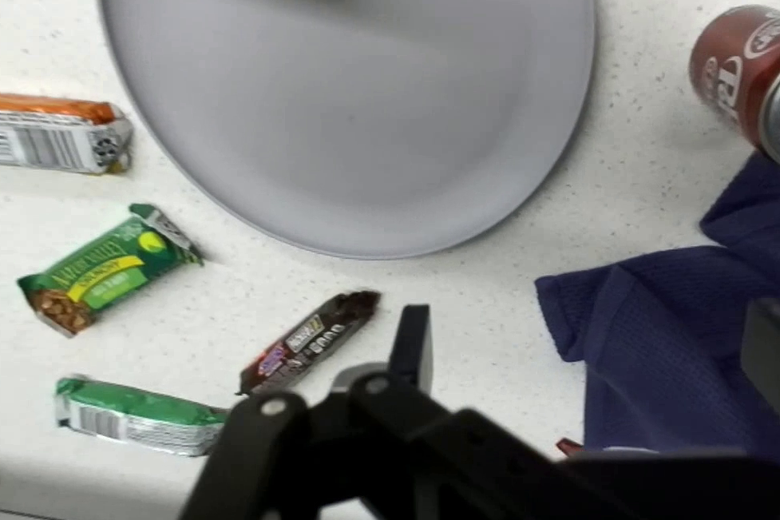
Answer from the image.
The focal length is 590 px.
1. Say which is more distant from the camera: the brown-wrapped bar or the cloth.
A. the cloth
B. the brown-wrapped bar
B.
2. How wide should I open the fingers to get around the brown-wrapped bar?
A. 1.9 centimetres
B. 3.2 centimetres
B.
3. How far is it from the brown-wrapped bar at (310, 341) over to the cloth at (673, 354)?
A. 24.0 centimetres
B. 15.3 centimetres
A.
